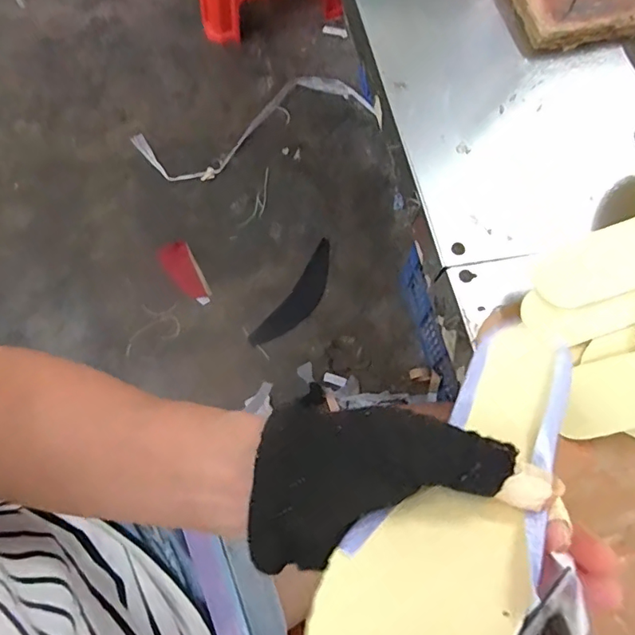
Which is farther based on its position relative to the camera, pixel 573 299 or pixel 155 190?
pixel 155 190

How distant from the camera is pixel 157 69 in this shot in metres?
1.390

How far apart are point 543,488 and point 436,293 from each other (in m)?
0.214

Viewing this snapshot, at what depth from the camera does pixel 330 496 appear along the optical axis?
19.7 cm

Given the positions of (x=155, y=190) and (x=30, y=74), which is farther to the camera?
(x=30, y=74)

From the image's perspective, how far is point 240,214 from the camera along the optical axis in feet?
3.912

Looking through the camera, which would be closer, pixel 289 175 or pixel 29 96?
pixel 289 175

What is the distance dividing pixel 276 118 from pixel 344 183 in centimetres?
24.9

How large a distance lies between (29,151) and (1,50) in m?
0.357

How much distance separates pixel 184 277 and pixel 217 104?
496mm

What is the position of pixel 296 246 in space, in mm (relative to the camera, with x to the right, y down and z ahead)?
(-49, -164, 1176)

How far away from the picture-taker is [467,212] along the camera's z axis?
38.8cm

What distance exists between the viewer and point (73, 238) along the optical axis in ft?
3.859

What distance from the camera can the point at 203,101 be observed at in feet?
4.348

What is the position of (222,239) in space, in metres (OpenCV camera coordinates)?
(-0.219, -0.179, 1.168)

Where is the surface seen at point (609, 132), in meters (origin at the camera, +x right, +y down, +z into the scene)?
(0.235, -0.150, 0.410)

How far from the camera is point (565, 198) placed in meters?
0.388

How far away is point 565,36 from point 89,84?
137.5cm

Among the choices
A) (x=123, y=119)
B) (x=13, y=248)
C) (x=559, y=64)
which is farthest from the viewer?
(x=123, y=119)

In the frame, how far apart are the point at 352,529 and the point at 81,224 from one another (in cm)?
118.6

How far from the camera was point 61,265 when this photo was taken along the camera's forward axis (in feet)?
3.754

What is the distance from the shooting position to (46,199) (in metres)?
1.223

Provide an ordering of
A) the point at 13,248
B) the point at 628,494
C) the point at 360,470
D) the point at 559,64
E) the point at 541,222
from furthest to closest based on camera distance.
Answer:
the point at 13,248, the point at 559,64, the point at 541,222, the point at 628,494, the point at 360,470
